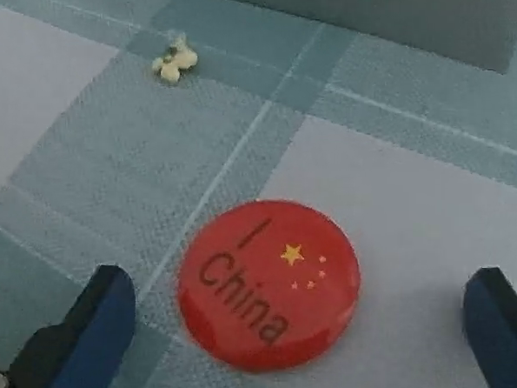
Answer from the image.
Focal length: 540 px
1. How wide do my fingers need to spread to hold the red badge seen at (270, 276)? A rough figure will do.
4 centimeters
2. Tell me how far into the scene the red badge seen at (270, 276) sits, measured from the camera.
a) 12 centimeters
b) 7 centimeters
a) 12 centimeters
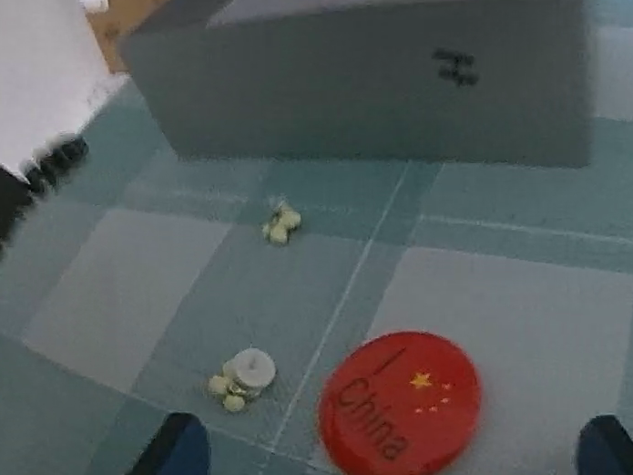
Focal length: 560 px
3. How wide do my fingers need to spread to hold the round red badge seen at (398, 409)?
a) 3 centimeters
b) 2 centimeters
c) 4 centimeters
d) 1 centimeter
c) 4 centimeters
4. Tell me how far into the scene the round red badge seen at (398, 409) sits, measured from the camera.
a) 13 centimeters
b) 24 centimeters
a) 13 centimeters
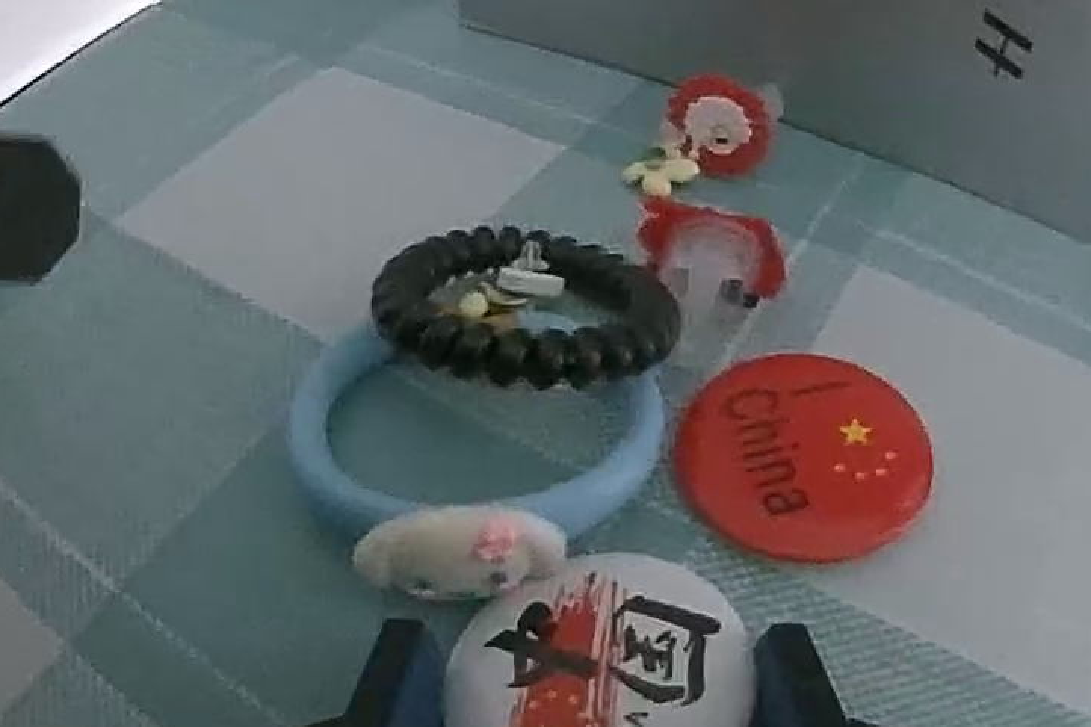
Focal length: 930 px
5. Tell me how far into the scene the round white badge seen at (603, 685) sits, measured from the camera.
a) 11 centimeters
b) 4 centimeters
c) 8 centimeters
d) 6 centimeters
a) 11 centimeters
